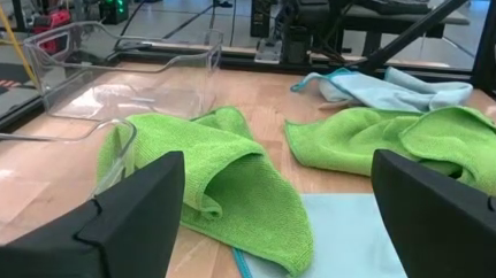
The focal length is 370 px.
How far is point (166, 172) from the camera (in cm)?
8.9
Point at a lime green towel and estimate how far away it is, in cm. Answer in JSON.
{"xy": [449, 139], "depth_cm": 41.1}
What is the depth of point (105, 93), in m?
0.609
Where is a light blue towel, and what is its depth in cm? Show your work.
Location: (401, 93)
Edges: (304, 78), (467, 98)
Apparent size = sqrt((467 - 304)^2 + (98 - 78)^2) = 164 px
True size: about 25.5 cm
Distance from the camera = focal length * true size / apparent size = 370 * 25.5 / 164 = 57.5 cm
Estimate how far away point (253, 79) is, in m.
0.710
